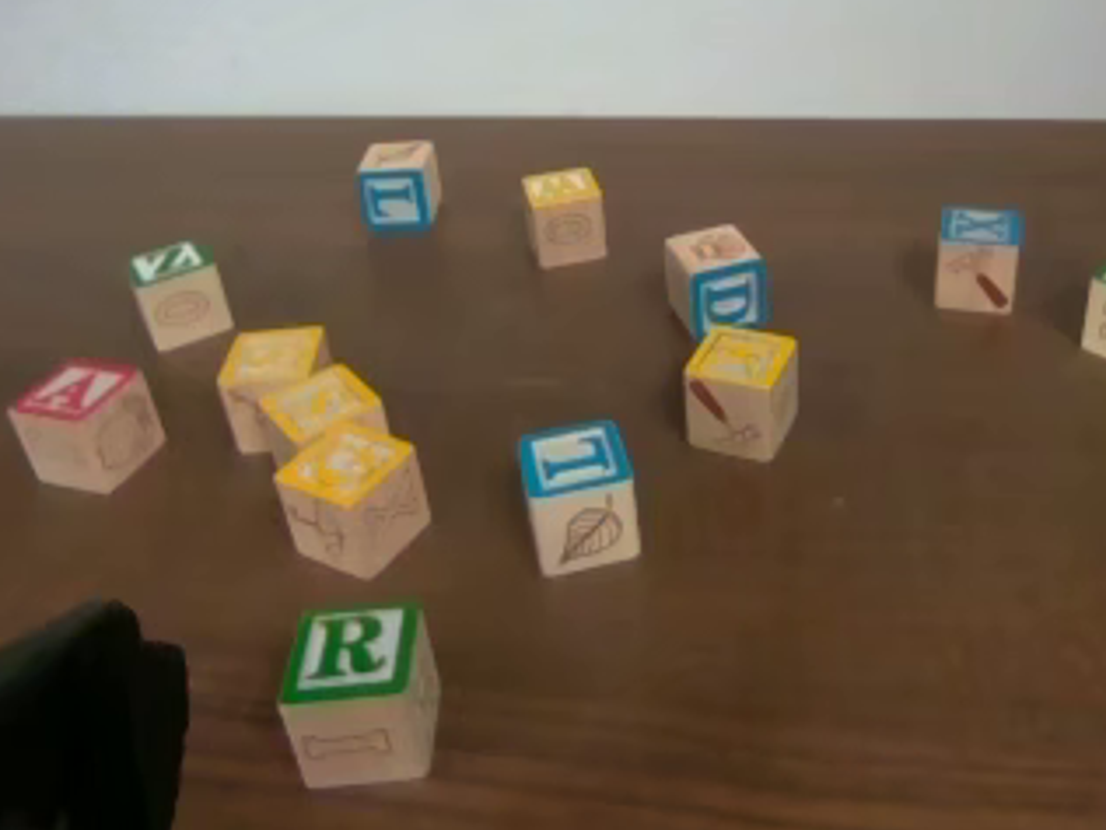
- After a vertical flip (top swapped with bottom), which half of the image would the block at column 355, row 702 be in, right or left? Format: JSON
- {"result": "left"}
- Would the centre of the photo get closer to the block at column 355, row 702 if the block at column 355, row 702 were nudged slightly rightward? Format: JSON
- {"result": "yes"}
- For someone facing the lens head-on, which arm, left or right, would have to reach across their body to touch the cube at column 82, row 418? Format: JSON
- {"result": "left"}
